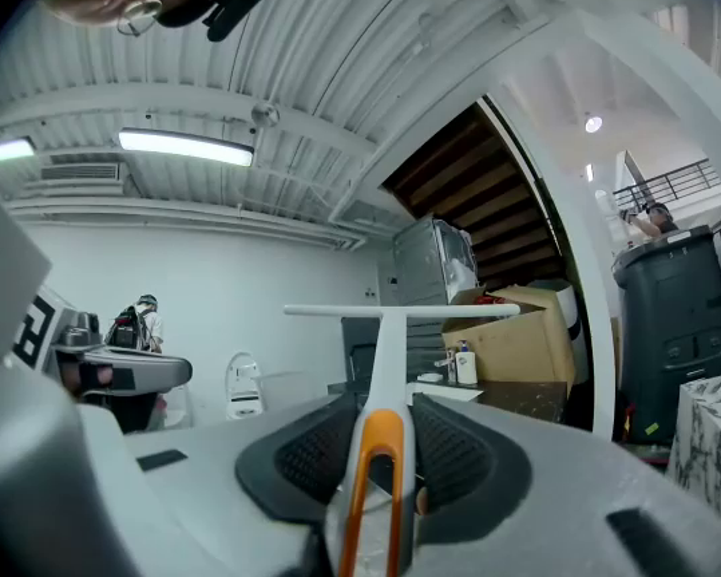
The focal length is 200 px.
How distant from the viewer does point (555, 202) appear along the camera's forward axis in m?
0.68

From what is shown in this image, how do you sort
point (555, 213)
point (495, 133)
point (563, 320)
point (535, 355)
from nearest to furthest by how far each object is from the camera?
point (535, 355)
point (563, 320)
point (495, 133)
point (555, 213)

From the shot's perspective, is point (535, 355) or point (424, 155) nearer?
point (535, 355)

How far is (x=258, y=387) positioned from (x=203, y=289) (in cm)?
160.5

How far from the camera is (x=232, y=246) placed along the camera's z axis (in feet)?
8.07

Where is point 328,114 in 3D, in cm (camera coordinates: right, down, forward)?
(-31.2, -149.8, 144.9)

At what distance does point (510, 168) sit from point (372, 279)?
2510mm

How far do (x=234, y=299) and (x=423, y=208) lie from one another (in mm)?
2530

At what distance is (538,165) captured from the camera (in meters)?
0.74

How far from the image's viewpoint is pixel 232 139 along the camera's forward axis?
61.54 inches

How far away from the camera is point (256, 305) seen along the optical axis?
2.44 m

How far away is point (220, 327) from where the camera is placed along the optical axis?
215.2 centimetres

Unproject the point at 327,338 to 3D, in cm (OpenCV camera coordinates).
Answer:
(-47.1, 68.3, 275.5)

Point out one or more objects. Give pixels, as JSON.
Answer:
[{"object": "white handle", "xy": [388, 355]}, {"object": "long blade", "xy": [403, 311]}]

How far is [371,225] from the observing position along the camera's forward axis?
2765 mm

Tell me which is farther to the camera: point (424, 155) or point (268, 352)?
point (268, 352)

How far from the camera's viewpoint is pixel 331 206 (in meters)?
2.50

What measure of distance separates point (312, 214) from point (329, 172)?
2.805 feet
